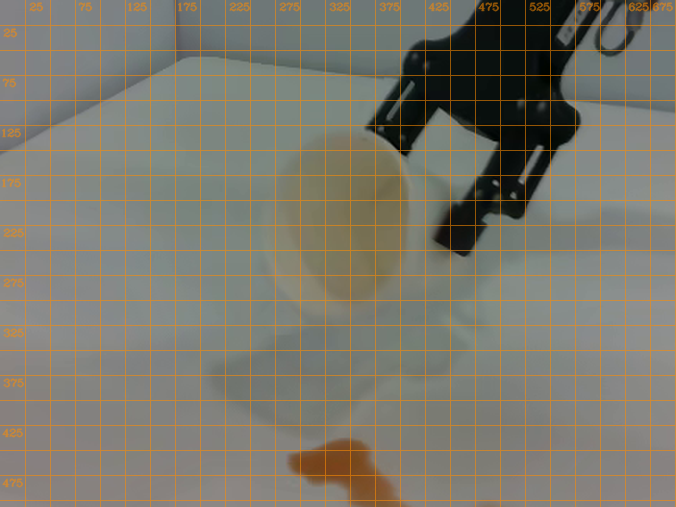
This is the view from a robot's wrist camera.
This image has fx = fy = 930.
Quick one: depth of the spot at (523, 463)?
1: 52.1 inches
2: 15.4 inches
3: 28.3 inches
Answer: 2
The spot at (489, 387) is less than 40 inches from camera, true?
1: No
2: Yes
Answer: 2
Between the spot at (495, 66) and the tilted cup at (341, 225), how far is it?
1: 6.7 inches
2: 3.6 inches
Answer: 2
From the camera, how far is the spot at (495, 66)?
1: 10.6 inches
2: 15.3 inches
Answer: 2
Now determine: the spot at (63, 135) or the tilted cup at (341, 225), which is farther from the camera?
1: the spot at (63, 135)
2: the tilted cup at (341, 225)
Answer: 1
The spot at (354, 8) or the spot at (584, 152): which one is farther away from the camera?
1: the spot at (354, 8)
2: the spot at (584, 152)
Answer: 1
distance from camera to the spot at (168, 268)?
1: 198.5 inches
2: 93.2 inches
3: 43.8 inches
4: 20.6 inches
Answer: 4
